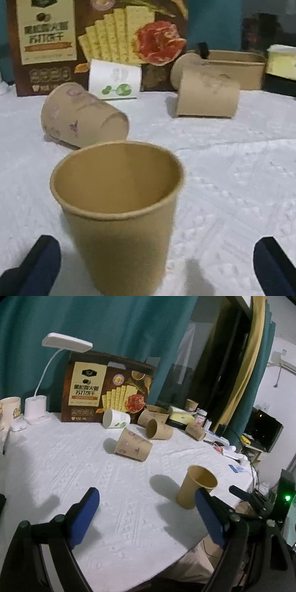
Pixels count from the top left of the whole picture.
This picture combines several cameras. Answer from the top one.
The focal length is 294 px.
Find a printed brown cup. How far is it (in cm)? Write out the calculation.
Pixel: (81, 121)
Edges: (68, 145), (98, 99)
Apparent size = √((98 − 68)² + (145 − 99)²) = 55 px
Actual size ≈ 6.1 cm
Distance from the camera = focal length × actual size / apparent size = 294 × 6.1 / 55 = 32.6 cm
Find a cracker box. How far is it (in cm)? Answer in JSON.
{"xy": [98, 23], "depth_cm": 46.1}
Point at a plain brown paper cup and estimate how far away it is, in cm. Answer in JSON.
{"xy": [120, 222], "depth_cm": 12.6}
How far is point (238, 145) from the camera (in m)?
0.338
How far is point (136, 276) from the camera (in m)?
0.154
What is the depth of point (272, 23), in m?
0.938
